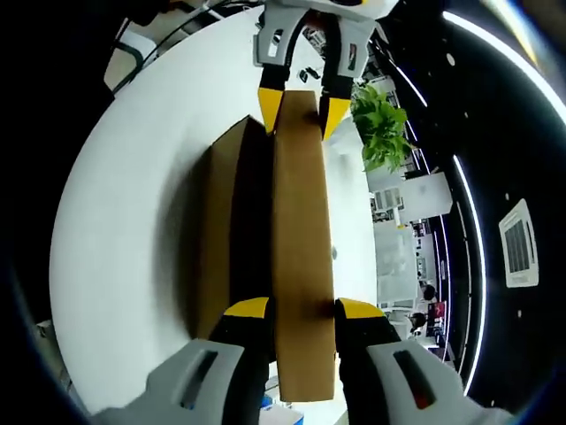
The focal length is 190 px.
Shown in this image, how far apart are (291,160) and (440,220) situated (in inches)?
233.76

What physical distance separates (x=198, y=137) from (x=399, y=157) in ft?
2.214

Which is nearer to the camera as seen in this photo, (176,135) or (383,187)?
(176,135)

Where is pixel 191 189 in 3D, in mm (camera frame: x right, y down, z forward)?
(-146, -37, 227)

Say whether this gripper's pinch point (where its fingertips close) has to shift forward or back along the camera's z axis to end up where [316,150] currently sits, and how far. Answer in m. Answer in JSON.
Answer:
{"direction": "forward", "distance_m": 0.021}

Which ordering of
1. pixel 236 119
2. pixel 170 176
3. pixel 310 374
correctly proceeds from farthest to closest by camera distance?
1. pixel 236 119
2. pixel 170 176
3. pixel 310 374

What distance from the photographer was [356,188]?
2.977 ft

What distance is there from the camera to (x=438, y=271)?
408.4cm

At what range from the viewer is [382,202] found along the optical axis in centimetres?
313.1

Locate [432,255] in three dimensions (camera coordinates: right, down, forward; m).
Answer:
(3.910, 1.148, 4.306)

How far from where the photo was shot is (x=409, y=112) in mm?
4114

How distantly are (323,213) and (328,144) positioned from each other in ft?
2.113

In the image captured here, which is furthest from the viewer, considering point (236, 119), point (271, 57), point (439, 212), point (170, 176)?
point (439, 212)

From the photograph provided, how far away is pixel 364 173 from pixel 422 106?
4.431 metres

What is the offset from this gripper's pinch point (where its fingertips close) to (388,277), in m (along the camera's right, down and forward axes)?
(0.536, 0.314, 0.853)

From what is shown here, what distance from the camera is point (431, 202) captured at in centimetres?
441.5

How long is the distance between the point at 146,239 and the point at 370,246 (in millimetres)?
948

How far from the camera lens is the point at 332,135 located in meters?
0.699

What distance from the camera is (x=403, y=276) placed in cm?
94.5

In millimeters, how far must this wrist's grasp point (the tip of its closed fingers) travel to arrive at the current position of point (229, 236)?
84

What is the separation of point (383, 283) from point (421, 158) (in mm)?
5326

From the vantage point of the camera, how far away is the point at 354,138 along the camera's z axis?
0.641 metres

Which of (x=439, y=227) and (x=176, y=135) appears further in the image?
(x=439, y=227)

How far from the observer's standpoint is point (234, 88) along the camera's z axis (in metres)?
0.323

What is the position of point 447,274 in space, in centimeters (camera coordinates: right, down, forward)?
(429.4, 169.2, 387.2)

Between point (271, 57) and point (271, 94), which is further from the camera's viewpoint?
point (271, 94)

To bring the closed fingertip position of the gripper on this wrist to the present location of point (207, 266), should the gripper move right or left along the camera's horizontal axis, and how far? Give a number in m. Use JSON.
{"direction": "left", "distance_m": 0.109}
